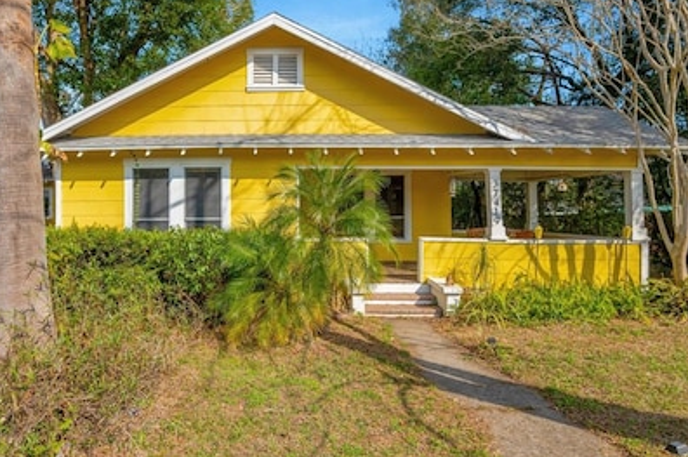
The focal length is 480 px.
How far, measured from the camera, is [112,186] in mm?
9153

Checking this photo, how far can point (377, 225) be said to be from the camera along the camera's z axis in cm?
668

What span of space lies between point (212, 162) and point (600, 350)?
715 centimetres

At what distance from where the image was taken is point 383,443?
14.1 feet

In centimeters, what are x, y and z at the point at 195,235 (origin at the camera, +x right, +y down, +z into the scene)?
(-243, 11, 752)

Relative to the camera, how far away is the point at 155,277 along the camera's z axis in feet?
23.9

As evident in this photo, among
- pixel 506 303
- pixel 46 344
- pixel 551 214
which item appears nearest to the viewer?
pixel 46 344

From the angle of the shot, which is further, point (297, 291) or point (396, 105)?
point (396, 105)

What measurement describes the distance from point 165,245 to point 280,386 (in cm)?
323

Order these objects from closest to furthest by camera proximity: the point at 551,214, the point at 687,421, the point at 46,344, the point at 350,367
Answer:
the point at 46,344
the point at 687,421
the point at 350,367
the point at 551,214

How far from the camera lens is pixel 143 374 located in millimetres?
4049

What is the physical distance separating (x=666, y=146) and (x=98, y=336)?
10.0 metres

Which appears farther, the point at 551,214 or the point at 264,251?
the point at 551,214

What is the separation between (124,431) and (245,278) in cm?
282

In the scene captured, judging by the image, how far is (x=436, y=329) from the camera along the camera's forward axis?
27.1 ft

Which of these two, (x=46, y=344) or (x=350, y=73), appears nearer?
(x=46, y=344)

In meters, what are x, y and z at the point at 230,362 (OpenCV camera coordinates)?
(-1.51, 1.73, 6.18)

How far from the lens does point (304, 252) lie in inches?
255

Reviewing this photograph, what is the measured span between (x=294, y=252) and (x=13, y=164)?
345 centimetres

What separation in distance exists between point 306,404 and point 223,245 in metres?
3.13

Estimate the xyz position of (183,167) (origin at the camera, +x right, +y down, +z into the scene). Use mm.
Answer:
(-3250, -1224, 9228)

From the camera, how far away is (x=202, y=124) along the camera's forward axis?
9.71 meters

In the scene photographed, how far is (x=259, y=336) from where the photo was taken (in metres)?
6.43
